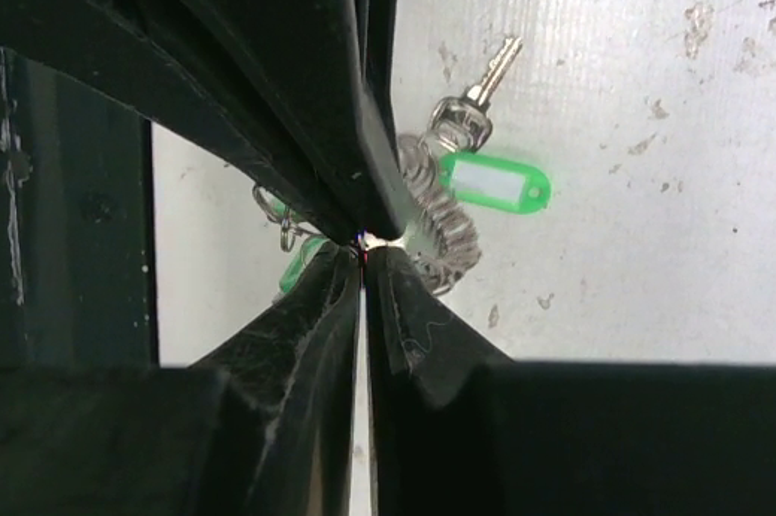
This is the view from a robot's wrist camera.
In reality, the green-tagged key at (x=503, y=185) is 0.8 inches wide.
